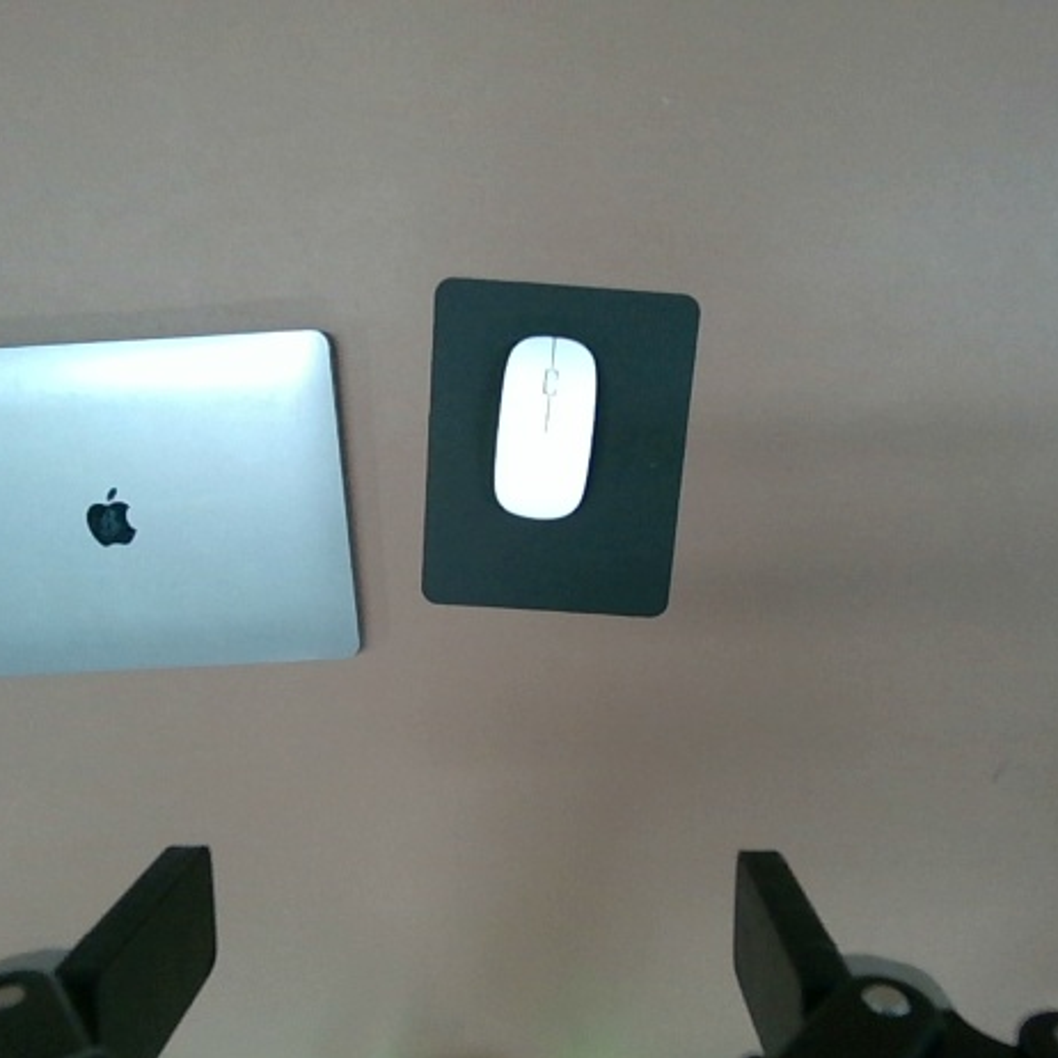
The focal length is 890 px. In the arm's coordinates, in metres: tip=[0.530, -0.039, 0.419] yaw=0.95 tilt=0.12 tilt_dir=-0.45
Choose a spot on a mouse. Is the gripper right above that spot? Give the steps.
Mouse: at (550, 383)
Going straight down, the gripper lands at: (499, 518)
Offset right in the picture ≈ 0.034 m
Offset up in the picture ≈ 0.087 m
Picture right, in the arm's axes = (cos(yaw), sin(yaw)) = (cos(0.95), sin(0.95)) = (0.582, 0.813)
Picture up, in the arm's axes = (-sin(yaw), cos(yaw)) = (-0.813, 0.582)
Move = offset right × picture right + offset up × picture up = 0.034 × (0.582, 0.813) + 0.087 × (-0.813, 0.582) = (-0.051, 0.078) m
New position = tip + move = (0.530, -0.039) + (-0.051, 0.078) = (0.479, 0.039) m
Distance to move = √((-0.051)² + 0.078²) = 0.093 m
Lined up (within 0.02 m)? 0.093 ≥ 0.02, so no
